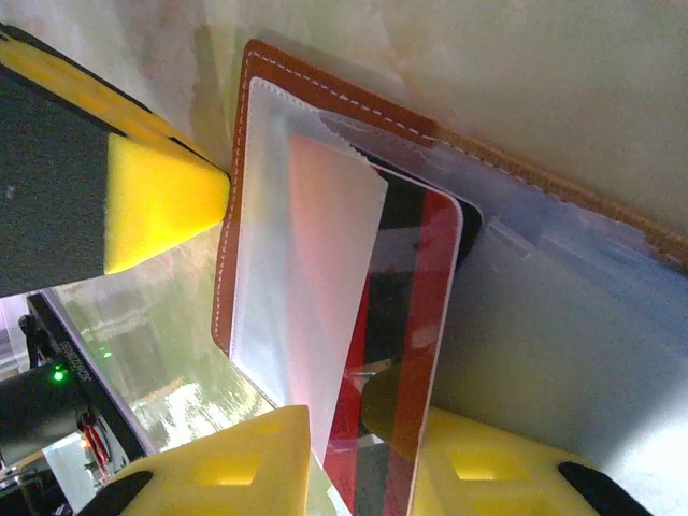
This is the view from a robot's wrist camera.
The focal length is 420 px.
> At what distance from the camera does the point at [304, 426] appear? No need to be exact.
about 9 centimeters
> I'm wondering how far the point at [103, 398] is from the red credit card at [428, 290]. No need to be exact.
about 33 centimeters
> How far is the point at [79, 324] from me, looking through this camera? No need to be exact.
about 32 centimeters
